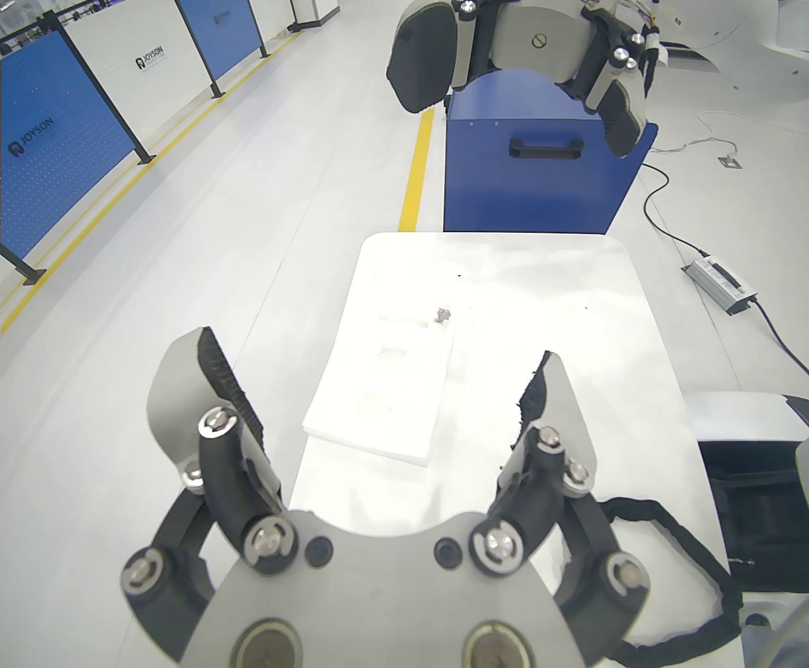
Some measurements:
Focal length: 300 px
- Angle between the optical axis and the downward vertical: 35 deg
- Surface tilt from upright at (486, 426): 90 deg
